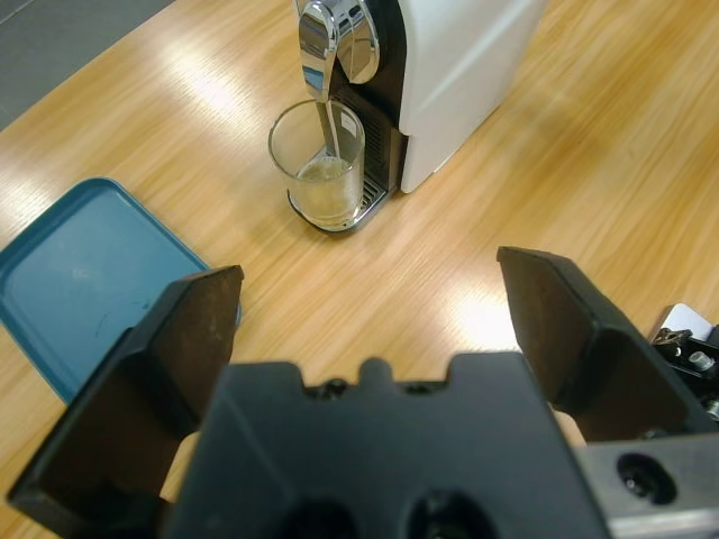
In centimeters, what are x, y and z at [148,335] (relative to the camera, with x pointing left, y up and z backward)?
(4.9, -1.0, -7.5)

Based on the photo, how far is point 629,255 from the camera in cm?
34.0

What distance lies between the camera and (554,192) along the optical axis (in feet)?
1.173

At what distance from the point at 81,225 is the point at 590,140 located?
0.557m

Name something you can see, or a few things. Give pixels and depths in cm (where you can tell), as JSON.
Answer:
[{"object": "clear glass", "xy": [326, 168]}, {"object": "teal tray", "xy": [80, 281], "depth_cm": 32.5}]

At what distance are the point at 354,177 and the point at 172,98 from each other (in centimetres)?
27.7

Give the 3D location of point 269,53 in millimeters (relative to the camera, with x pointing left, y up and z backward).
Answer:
(118, 286, -399)

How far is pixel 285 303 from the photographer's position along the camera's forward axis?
12.72 inches

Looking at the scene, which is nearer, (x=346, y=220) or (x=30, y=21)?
(x=346, y=220)

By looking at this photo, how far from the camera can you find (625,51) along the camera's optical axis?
0.412 metres

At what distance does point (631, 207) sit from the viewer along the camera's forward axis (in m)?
0.354

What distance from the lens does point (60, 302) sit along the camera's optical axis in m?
0.319

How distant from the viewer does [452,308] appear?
324 mm

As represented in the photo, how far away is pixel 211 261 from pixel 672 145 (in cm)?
52.7

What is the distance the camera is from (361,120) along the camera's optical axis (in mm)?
262

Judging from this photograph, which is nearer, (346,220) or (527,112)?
(346,220)

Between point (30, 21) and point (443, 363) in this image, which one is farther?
point (30, 21)

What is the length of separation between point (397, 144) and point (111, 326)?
310 mm
